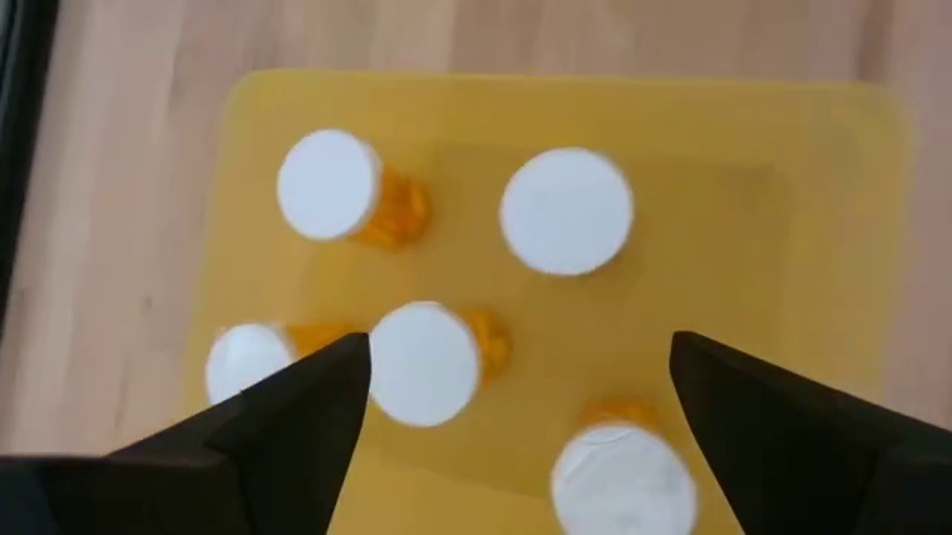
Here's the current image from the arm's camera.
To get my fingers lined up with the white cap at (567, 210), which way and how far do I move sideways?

right by 2.0 cm

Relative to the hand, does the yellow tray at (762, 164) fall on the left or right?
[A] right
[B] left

[A] right

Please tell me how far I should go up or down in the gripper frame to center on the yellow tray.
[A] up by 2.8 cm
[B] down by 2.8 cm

[A] up by 2.8 cm

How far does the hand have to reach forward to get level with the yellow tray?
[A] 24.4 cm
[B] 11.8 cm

[B] 11.8 cm

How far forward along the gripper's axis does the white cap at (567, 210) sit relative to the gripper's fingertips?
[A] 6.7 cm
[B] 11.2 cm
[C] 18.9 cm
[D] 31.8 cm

[A] 6.7 cm

